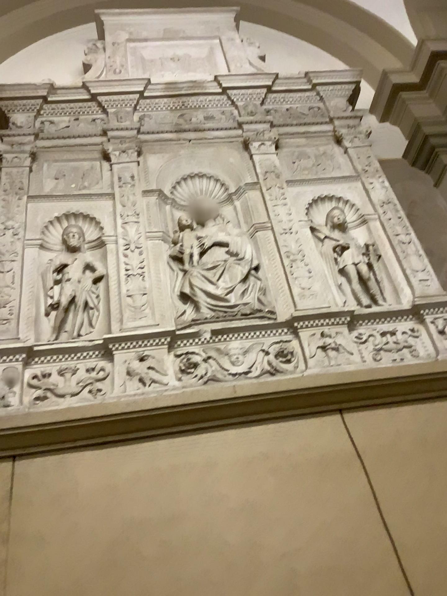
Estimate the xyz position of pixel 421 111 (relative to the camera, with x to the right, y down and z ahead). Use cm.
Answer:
(126, -118, 318)

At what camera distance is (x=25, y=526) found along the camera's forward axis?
1.61 meters

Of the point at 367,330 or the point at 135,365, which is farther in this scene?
the point at 367,330

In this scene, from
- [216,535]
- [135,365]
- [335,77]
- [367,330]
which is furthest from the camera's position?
[335,77]

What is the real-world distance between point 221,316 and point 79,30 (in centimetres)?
294

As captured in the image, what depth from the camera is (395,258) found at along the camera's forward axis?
97.1 inches

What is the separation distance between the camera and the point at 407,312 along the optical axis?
2.26m

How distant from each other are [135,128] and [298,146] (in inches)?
38.4

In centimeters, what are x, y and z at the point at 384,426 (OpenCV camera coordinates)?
(61, 49, 189)

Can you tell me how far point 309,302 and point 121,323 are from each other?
850 mm

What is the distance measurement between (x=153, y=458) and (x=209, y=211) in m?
1.34

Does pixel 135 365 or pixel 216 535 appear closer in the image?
pixel 216 535

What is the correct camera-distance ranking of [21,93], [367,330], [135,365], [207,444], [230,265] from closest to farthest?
1. [207,444]
2. [135,365]
3. [367,330]
4. [230,265]
5. [21,93]

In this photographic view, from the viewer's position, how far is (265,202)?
2.62 metres

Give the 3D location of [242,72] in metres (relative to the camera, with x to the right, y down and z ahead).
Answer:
(0.11, -1.44, 3.19)

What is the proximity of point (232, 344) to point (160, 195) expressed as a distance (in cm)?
101

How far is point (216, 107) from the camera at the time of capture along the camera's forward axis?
3078mm

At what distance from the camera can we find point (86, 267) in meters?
2.35

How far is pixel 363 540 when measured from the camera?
165 cm

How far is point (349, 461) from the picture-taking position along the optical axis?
180cm

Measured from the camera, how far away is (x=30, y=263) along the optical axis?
2.32 m

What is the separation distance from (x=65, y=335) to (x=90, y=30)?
2.77m

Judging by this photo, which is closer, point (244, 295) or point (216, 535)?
point (216, 535)
